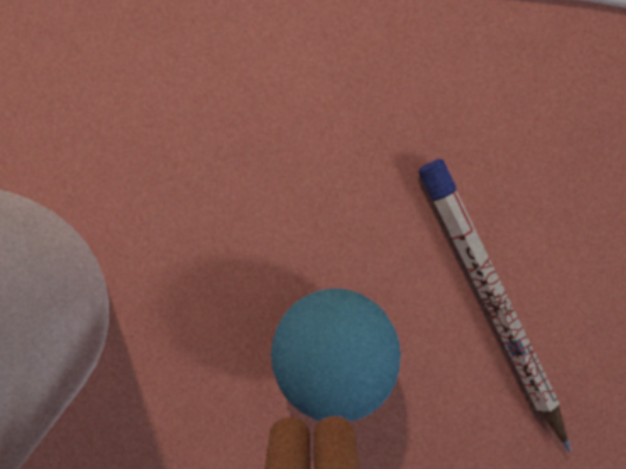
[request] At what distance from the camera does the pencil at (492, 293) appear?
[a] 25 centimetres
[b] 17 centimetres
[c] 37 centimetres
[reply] [b]
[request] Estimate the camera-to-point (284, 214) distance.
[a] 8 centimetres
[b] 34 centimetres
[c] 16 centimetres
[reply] [c]
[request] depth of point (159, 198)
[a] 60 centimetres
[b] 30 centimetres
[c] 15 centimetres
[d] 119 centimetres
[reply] [c]
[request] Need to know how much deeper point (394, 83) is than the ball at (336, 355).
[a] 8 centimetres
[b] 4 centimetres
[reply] [b]
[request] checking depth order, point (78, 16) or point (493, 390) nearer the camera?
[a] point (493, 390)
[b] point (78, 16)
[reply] [b]
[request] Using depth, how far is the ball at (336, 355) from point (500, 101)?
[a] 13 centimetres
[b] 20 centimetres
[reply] [a]
